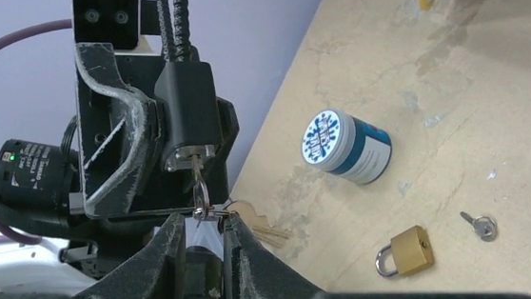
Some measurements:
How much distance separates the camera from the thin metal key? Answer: 0.321 m.
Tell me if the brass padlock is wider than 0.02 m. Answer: Yes.
